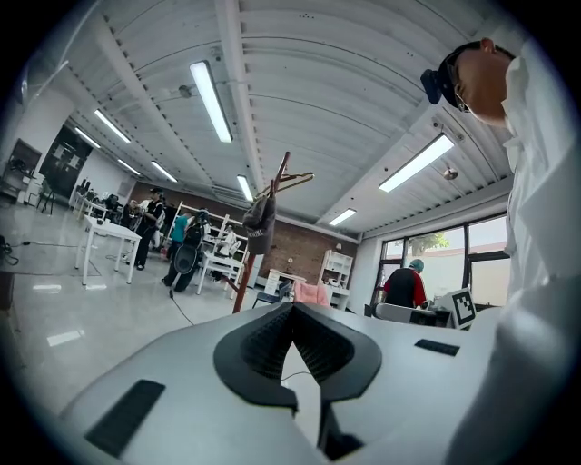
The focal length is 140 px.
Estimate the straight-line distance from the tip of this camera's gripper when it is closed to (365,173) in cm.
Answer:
241.2

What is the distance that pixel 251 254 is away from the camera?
2.042ft

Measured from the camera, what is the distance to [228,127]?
1504 millimetres

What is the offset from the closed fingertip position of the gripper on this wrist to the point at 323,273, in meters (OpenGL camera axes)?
(1.164, -1.412, -4.680)

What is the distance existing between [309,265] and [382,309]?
486.0 centimetres

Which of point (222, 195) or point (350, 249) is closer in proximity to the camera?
point (222, 195)

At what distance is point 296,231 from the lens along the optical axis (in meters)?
5.056

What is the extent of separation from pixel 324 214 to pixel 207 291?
360.2 centimetres

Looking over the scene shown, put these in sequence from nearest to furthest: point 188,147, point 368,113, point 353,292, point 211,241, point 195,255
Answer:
point 368,113, point 195,255, point 188,147, point 211,241, point 353,292

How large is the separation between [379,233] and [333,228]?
65.03 inches

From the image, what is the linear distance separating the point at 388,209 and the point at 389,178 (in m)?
1.753

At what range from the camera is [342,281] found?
479.8 centimetres

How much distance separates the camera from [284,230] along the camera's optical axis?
502.3 centimetres

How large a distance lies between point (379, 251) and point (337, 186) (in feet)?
9.607

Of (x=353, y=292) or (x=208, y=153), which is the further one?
(x=353, y=292)

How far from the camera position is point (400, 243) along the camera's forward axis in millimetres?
3501

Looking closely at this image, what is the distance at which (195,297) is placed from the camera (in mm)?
2122

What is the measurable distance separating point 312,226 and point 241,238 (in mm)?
2514

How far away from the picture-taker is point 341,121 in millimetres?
1403

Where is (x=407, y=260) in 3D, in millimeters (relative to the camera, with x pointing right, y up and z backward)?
(3250, -752, -3146)

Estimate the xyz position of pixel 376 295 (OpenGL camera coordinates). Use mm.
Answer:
(2761, -2024, -3823)

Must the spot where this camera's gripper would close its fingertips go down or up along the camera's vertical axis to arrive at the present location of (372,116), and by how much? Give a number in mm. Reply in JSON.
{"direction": "up", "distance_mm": 1440}

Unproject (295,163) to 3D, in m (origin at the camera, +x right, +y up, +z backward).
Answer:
(0.081, 1.355, -2.465)

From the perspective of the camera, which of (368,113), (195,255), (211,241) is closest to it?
(368,113)

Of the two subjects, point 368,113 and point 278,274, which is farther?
point 278,274

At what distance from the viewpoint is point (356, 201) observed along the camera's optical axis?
10.298ft

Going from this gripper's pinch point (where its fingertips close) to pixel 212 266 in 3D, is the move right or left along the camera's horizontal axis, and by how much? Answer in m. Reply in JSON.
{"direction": "left", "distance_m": 1.668}
